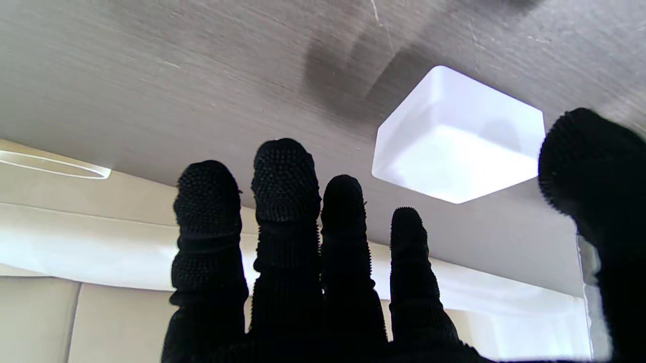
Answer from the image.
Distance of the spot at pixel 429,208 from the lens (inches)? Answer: Approx. 9.9 in
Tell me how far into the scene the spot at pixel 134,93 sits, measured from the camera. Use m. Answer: Approx. 0.167 m
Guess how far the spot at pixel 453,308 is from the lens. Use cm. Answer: Approx. 42.7 cm
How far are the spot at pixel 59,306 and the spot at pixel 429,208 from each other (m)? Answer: Approx. 0.399 m
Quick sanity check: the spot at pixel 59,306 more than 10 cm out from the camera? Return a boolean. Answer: True
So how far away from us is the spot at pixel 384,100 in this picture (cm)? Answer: Approx. 13.2 cm
